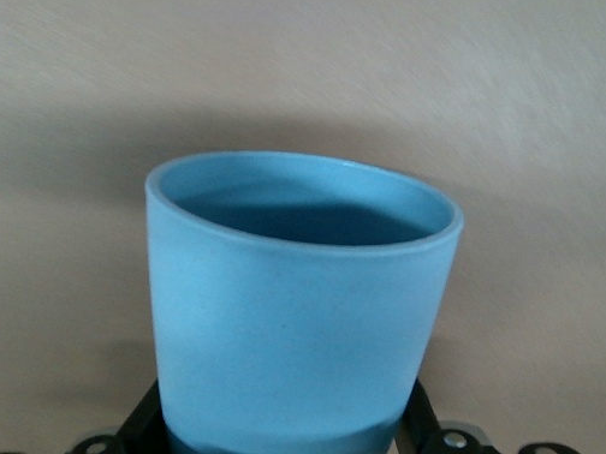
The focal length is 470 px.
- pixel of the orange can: not in frame
- 3D distance between point column 351, row 54 and point column 527, row 34: 5.6 cm
- cup (x, y): column 299, row 306
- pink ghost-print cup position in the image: no pink ghost-print cup in view
